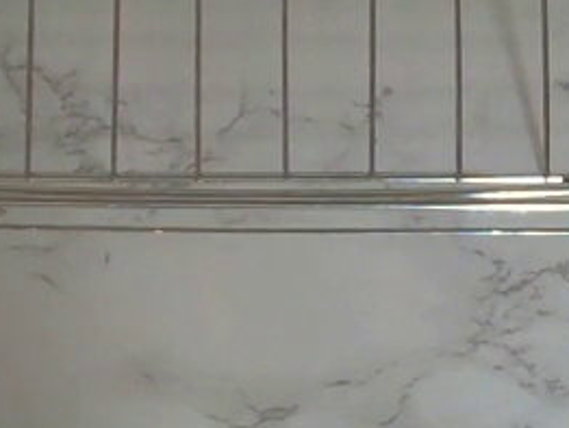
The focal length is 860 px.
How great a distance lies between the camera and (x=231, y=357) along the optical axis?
320mm

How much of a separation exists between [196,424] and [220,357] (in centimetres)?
2.6

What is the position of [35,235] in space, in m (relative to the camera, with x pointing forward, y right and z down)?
(0.321, -0.093, 0.008)

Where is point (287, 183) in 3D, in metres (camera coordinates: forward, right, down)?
(0.319, 0.001, -0.012)

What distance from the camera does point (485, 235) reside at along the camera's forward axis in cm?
31.8

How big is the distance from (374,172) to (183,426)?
11.8cm

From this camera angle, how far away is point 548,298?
318mm

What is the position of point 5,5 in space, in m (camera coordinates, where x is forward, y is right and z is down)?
(0.322, -0.106, -0.080)

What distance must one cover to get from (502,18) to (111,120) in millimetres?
152

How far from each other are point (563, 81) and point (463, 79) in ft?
0.123

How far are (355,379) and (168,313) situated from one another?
0.073 metres

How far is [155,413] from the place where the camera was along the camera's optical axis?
0.320 meters

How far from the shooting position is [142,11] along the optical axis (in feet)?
1.054

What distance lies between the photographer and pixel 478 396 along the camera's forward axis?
1.044 feet

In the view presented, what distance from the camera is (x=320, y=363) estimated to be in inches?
12.57

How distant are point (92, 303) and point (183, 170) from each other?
0.197 feet

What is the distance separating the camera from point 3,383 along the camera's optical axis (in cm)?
32.1

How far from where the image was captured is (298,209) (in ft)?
1.047
